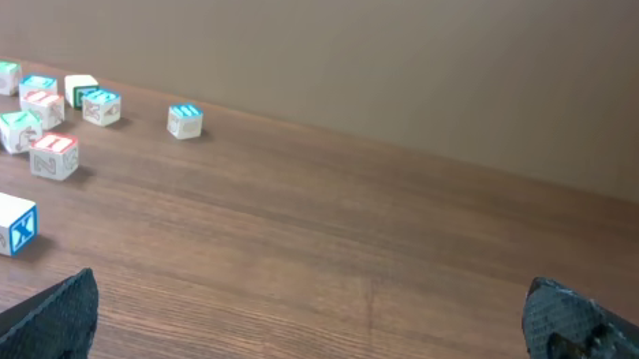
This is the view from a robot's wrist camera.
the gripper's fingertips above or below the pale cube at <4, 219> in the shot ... below
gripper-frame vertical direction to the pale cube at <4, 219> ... down
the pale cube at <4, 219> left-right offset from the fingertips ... 21 centimeters to the left
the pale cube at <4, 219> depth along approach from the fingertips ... 18 centimeters
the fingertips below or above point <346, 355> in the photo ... above
